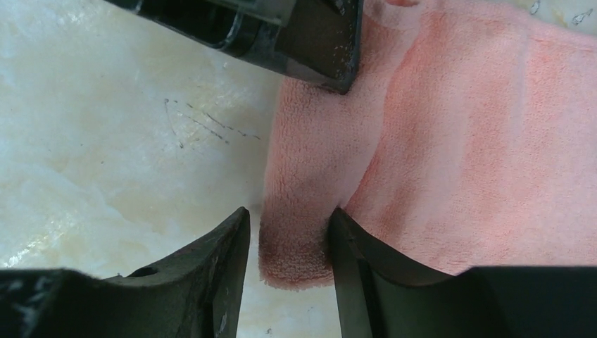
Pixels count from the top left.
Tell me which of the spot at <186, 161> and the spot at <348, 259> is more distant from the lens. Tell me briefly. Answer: The spot at <186, 161> is the farther one.
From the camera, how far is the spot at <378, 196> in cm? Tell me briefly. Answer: 14.5 cm, roughly.
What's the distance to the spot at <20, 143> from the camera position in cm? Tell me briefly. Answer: Roughly 13.6 cm from the viewpoint.
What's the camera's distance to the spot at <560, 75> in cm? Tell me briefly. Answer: I'd estimate 14.0 cm.
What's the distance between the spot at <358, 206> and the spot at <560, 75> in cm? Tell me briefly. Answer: 11.2 cm
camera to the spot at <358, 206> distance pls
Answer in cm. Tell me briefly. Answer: Estimated at 14.5 cm.
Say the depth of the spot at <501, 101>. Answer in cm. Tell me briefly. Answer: I'd estimate 14.1 cm.
